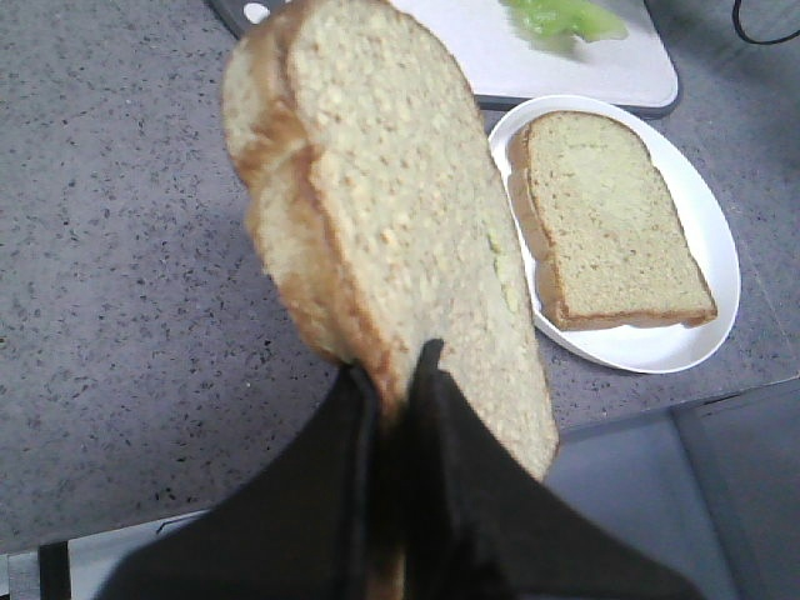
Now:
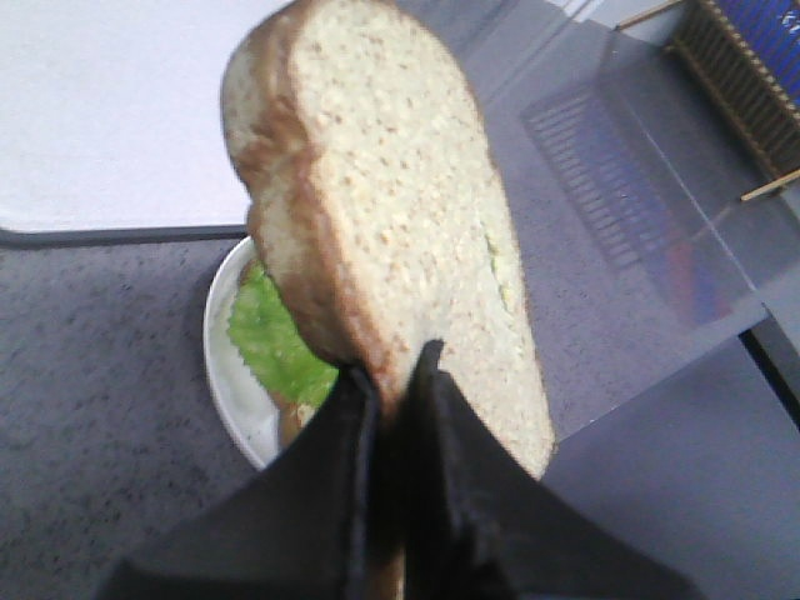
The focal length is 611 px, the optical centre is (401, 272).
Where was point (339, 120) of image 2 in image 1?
moved
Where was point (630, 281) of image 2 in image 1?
out of view
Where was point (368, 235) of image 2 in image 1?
moved
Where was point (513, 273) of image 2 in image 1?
moved
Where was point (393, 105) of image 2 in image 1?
moved
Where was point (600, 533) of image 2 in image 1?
on the gripper
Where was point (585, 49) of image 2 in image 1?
out of view
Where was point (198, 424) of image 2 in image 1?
hidden
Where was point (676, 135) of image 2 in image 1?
out of view
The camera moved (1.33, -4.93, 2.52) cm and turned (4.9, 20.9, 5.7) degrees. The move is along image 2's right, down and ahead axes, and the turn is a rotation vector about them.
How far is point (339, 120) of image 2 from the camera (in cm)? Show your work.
In image 1: it moved, so can't triangulate
Depth by eye ≈ 11.3 cm
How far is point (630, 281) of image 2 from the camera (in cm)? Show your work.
In image 1: out of view, so can't triangulate
Depth by eye ≈ 68.7 cm
